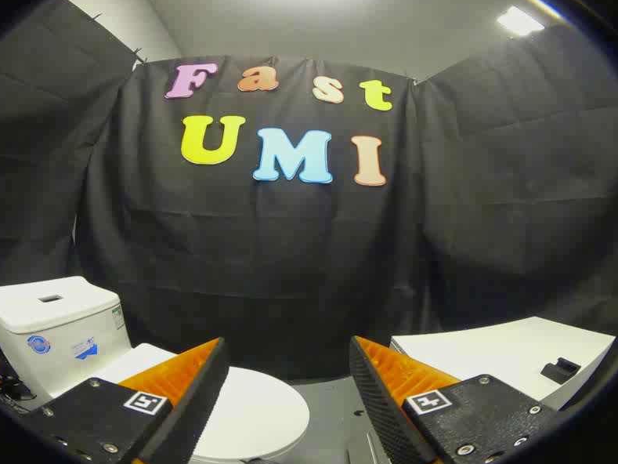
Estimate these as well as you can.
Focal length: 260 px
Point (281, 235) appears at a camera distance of 109.9 centimetres.
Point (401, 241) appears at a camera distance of 117.9 centimetres.
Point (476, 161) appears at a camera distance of 92.7 centimetres.
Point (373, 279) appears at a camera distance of 118.3 centimetres.
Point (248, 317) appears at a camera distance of 105.8 centimetres.
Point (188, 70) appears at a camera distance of 107.9 centimetres.
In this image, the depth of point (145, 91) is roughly 99.8 centimetres.
